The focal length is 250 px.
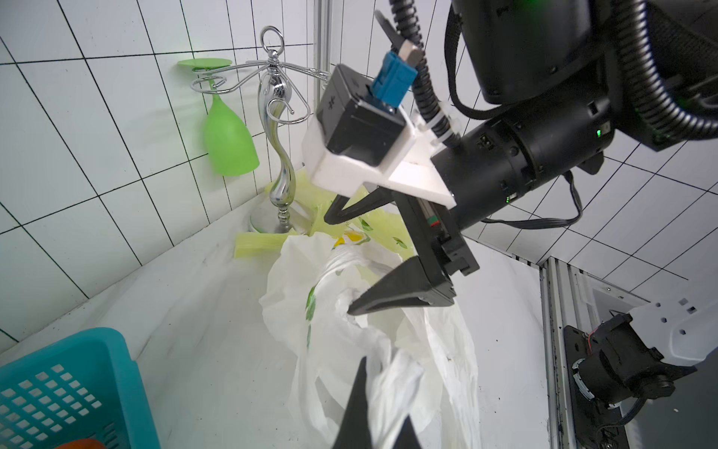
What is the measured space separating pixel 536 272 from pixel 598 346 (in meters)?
0.181

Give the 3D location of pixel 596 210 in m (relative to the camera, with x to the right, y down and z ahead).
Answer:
(0.484, -0.030, 0.542)

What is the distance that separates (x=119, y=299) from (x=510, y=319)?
0.675 metres

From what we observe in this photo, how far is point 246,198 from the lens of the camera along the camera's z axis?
2.025 feet

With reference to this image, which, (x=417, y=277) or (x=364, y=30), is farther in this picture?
(x=364, y=30)

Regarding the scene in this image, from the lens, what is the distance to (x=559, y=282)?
1.917 ft

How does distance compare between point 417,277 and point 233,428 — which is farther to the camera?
point 233,428

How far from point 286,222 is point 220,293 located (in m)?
0.181

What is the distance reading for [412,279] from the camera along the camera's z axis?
0.169 metres

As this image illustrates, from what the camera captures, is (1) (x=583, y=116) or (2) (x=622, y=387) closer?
(1) (x=583, y=116)

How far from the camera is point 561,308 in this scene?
532 millimetres

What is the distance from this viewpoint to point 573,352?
45.4 centimetres

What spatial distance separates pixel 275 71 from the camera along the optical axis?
1.246 feet

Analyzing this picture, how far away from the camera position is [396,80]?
10.8cm

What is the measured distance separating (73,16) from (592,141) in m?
0.519

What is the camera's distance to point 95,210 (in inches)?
14.57

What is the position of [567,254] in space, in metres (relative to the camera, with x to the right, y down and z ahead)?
(0.479, 0.067, 0.617)
